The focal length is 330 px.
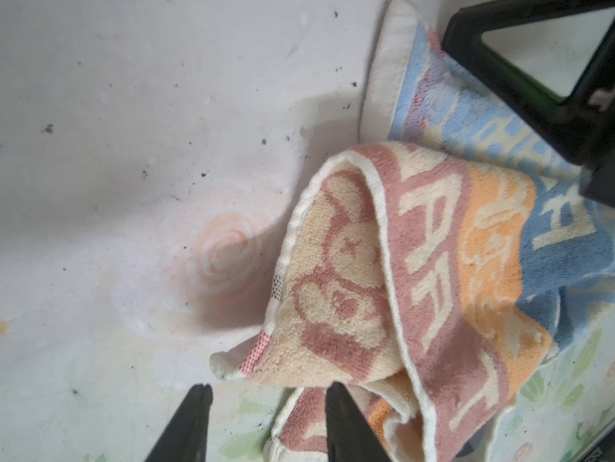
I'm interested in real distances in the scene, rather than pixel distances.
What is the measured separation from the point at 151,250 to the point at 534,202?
0.725 feet

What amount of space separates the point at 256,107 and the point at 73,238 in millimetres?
86

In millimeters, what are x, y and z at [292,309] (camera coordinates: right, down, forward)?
(-7, 31, 140)

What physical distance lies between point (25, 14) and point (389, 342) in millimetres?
180

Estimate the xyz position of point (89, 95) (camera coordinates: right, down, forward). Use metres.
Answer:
(-0.076, -0.044, 0.104)

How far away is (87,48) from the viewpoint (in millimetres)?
101

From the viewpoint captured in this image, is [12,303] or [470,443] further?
[470,443]

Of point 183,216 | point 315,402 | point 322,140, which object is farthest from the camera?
point 315,402

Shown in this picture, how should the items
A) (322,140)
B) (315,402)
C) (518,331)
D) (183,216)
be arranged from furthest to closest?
(518,331), (315,402), (322,140), (183,216)

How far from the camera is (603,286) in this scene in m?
0.269

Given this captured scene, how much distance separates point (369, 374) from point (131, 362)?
10.5cm

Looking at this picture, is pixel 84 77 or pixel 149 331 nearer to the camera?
pixel 84 77

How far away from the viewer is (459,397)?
174mm

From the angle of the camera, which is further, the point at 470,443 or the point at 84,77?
the point at 470,443

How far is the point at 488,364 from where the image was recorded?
7.58 inches

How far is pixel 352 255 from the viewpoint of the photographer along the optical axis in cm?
15.1

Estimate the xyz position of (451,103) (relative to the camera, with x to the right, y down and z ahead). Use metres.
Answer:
(0.076, -0.064, 0.184)

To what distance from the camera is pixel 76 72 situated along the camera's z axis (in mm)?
101

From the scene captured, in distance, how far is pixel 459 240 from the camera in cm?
18.8

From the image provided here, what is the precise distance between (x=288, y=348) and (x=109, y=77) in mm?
117

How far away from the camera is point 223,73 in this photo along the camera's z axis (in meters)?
0.124

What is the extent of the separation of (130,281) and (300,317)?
71 mm

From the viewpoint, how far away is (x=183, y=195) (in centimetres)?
12.8
